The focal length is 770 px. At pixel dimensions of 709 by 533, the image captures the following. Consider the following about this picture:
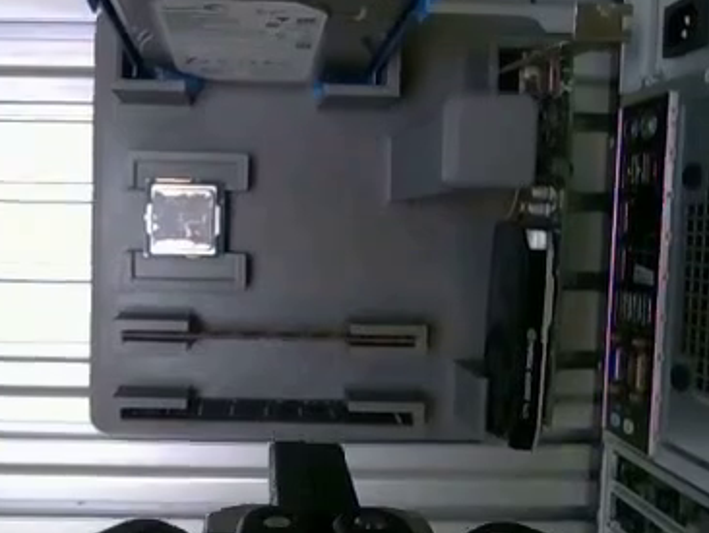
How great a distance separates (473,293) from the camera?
0.382m

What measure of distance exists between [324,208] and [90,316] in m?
0.125

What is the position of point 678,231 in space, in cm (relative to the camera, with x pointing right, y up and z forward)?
(13.3, 1.5, 33.6)

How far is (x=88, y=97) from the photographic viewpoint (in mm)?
358

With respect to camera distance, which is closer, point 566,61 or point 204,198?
point 566,61

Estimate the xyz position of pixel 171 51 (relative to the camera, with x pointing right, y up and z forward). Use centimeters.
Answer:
(-7.4, 8.7, 30.1)

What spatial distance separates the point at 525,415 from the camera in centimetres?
31.6

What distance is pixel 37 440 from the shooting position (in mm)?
364

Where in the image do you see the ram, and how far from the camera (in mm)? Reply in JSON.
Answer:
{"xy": [272, 409], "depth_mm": 369}

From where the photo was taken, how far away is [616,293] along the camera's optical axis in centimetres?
38.2

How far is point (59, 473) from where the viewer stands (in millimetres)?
366

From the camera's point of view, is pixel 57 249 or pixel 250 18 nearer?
pixel 250 18

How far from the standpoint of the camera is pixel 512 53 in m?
0.341

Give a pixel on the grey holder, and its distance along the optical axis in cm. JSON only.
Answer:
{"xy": [407, 250], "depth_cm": 37.6}

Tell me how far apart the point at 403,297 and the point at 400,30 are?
14.0cm

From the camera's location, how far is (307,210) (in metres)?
0.368

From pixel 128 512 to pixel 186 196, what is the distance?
162 millimetres

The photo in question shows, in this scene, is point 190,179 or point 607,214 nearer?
point 190,179

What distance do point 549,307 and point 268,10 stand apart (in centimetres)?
15.7
